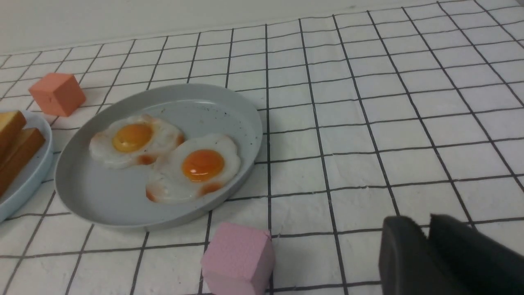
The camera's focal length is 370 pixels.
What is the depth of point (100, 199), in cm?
31.9
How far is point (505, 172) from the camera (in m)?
0.287
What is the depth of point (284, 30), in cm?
50.5
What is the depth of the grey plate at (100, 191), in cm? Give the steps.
Real size: about 18.1 cm
Opposite edges: (55, 182), (261, 135)
Size in the image = sqrt((261 - 55)^2 + (182 - 135)^2) = 211 px
Distance from the camera = focal length * real size / size in the image = 370 * 18.1 / 211 = 31.7 cm
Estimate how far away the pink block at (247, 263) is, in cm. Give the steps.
Real size: about 4.7 cm
Opposite edges: (203, 254), (272, 269)
Size in the image = sqrt((272 - 203)^2 + (269 - 254)^2) = 71 px
Distance from the camera = focal length * real size / size in the image = 370 * 4.7 / 71 = 24.5 cm
